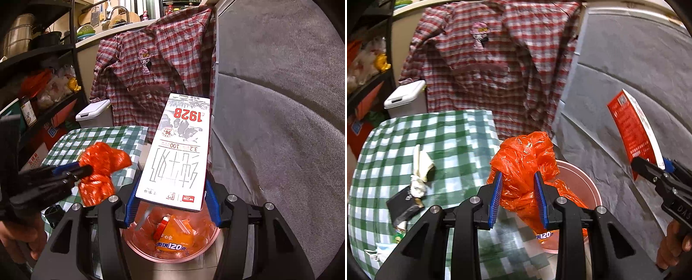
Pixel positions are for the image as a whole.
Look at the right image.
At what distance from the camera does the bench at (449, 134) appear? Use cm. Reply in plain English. The estimated depth of the bench at (449, 134) from the camera is 32.8 cm.
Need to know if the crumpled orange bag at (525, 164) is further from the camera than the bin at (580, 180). No
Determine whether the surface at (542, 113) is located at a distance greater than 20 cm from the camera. Yes
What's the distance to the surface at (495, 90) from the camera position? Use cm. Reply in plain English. The distance between the lens and the surface at (495, 90) is 60.5 cm.
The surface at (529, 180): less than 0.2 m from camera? Yes
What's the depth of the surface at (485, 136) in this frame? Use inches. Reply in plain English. The distance from the camera to the surface at (485, 136) is 13.7 in.
